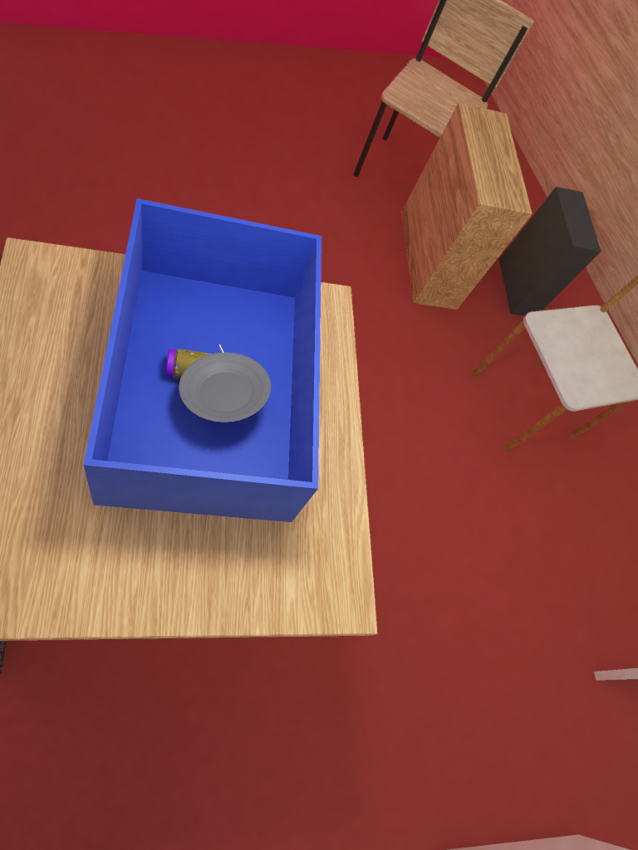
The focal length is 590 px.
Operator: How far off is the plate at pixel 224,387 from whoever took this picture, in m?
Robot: 1.26 m
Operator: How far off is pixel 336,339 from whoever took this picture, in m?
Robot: 1.48 m
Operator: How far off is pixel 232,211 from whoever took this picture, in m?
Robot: 2.77 m
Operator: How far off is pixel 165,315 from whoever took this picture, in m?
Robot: 1.38 m
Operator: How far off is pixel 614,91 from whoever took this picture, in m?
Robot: 2.94 m
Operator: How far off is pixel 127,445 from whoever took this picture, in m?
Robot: 1.22 m
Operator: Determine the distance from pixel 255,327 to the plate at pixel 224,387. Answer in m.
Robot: 0.24 m
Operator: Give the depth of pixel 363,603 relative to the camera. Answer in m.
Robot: 1.22 m
